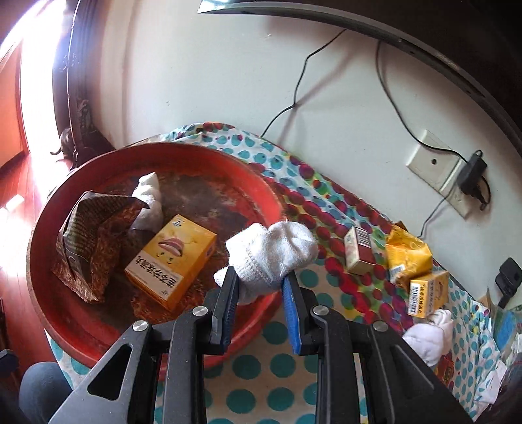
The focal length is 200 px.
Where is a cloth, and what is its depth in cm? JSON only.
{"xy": [263, 255], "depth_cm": 11.2}
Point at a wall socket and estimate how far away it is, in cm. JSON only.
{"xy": [423, 159], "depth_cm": 26.2}
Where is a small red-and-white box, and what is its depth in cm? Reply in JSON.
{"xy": [358, 246], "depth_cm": 24.0}
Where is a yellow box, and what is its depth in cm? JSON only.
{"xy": [167, 265], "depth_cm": 16.1}
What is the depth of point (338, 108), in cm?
32.2
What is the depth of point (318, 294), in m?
0.213
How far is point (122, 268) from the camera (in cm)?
17.3
